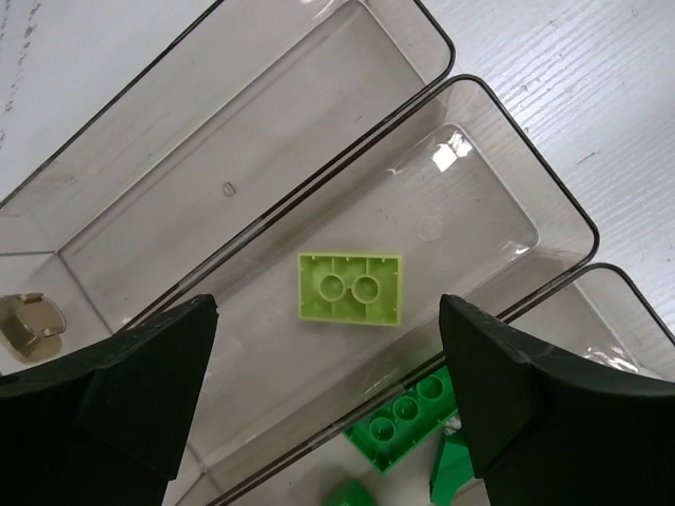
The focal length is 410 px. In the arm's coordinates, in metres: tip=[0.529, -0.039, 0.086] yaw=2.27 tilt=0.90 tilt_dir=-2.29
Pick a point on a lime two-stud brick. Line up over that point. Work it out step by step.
Lime two-stud brick: pixel (343, 287)
Going straight down, the gripper lands at: (343, 294)
Gap right in the image ≈ 0.000 m
Gap up in the image ≈ 0.004 m
Image right, in the arm's axes = (cos(yaw), sin(yaw)) = (cos(2.27), sin(2.27)) = (-0.644, 0.765)
Image up, in the arm's axes = (-sin(yaw), cos(yaw)) = (-0.765, -0.644)
Move = gap right × image right + gap up × image up = 0.000 × (-0.644, 0.765) + 0.004 × (-0.765, -0.644) = (-0.003, -0.003) m
New position = tip + move = (0.529, -0.039) + (-0.003, -0.003) = (0.526, -0.042) m
Length of the move = √((-0.003)² + (-0.003)²) = 0.004 m
Lined up before the move (within 0.02 m)? 0.004 < 0.02, so yes
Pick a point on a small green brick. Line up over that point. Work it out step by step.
Small green brick: pixel (392, 431)
Going straight down, the gripper lands at: (343, 294)
Gap right in the image ≈ 0.021 m
Gap up in the image ≈ -0.068 m
Image right, in the arm's axes = (cos(yaw), sin(yaw)) = (cos(2.27), sin(2.27)) = (-0.644, 0.765)
Image up, in the arm's axes = (-sin(yaw), cos(yaw)) = (-0.765, -0.644)
Move = gap right × image right + gap up × image up = 0.021 × (-0.644, 0.765) + (-0.068) × (-0.765, -0.644) = (0.038, 0.060) m
New position = tip + move = (0.529, -0.039) + (0.038, 0.060) = (0.567, 0.021) m
Length of the move = √(0.038² + 0.060²) = 0.071 m
Lined up before the move (within 0.02 m)? 0.071 ≥ 0.02, so no
